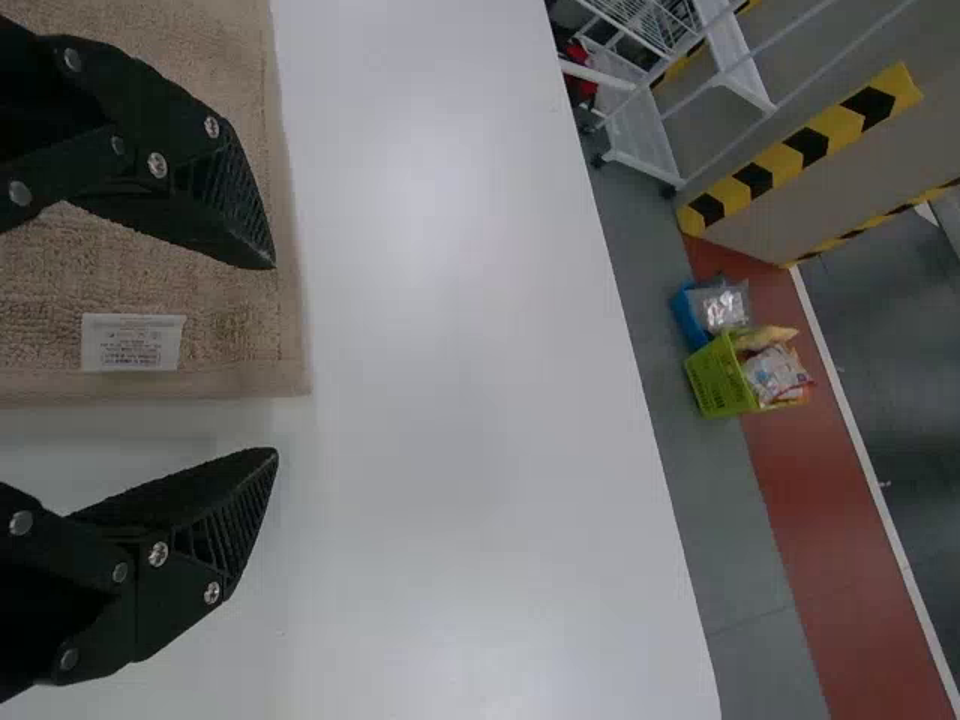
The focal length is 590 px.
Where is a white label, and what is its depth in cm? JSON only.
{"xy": [132, 342], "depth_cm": 19.1}
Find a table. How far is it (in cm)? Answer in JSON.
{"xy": [467, 377], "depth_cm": 27.4}
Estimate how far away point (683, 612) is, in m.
0.298
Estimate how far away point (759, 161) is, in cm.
198.8
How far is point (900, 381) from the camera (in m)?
3.082
